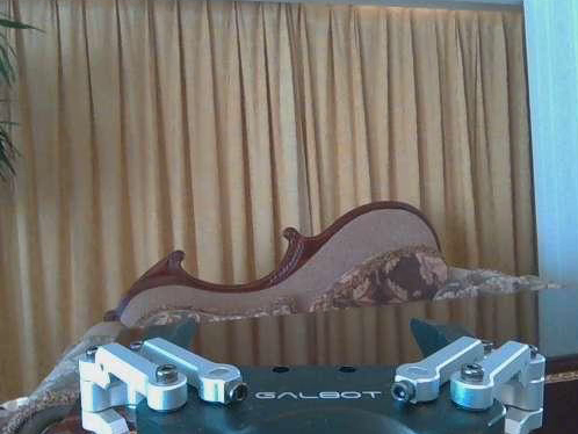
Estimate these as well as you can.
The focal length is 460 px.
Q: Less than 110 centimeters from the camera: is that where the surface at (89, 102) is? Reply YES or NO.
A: NO
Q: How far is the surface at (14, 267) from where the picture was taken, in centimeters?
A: 248.1 centimeters
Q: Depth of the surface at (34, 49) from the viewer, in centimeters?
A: 250.4 centimeters
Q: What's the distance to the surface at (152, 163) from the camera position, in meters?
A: 2.630 meters
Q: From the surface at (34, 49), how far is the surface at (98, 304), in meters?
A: 1.474 meters
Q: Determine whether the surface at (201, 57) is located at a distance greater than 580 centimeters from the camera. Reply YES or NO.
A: NO
